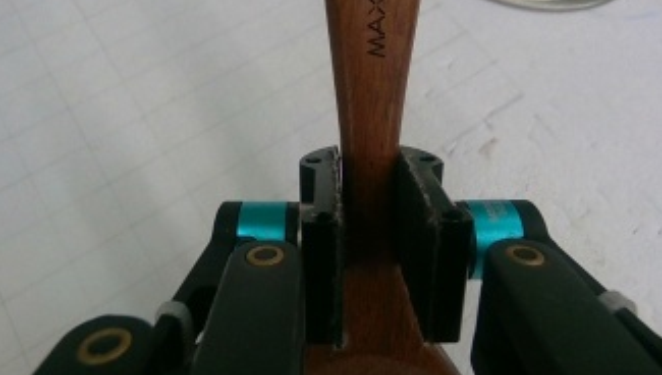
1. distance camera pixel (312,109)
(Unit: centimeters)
Its depth is about 18.5 cm.
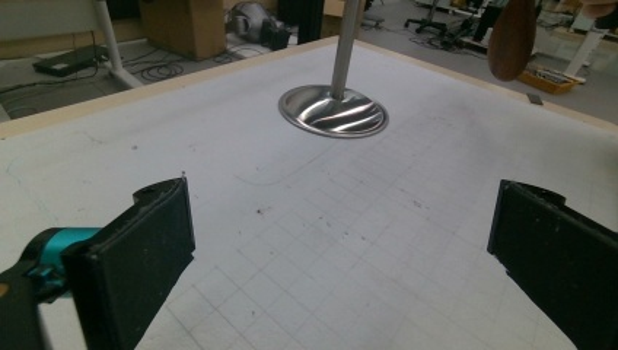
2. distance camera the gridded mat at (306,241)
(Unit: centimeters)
Its depth is about 25.2 cm.
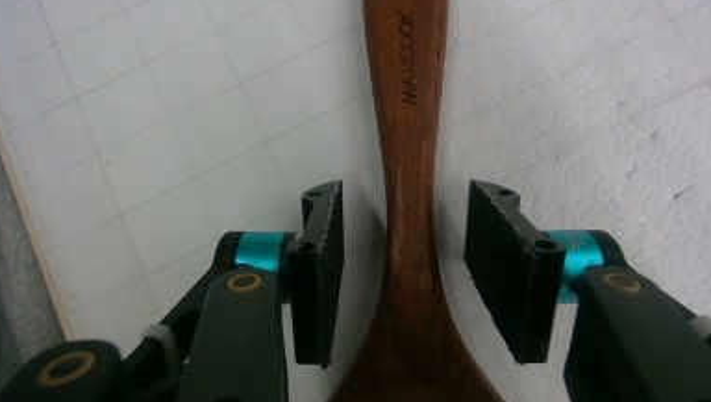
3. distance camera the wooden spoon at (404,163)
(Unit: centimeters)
Its depth is about 8.8 cm.
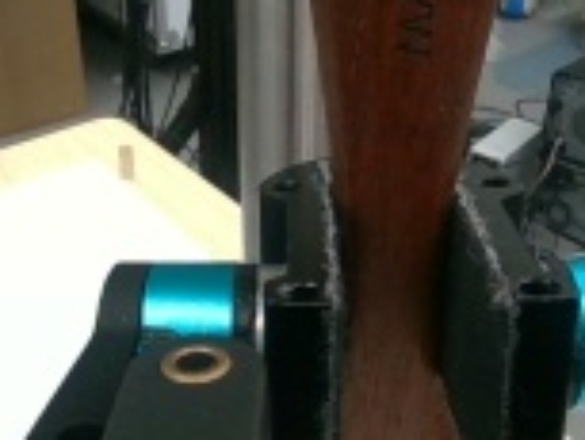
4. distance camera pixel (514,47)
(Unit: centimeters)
Its depth is about 273.8 cm.
